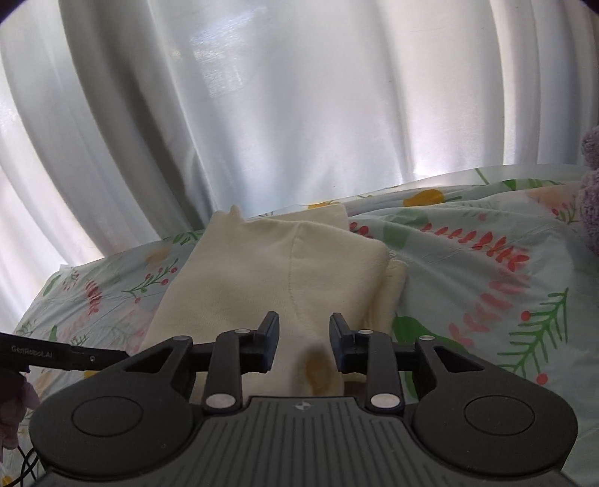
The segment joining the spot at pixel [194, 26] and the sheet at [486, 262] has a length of 46.8 cm.
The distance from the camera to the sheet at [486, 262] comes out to 23.2 cm.
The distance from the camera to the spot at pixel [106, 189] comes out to 44.4 cm.
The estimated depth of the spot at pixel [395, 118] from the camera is 36.1 cm.
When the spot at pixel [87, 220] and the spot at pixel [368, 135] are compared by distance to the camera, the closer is the spot at pixel [368, 135].
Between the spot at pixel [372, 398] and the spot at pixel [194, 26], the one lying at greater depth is the spot at pixel [194, 26].
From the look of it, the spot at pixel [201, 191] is 45.5 cm from the camera.
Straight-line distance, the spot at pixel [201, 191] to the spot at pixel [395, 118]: 33.7 cm.
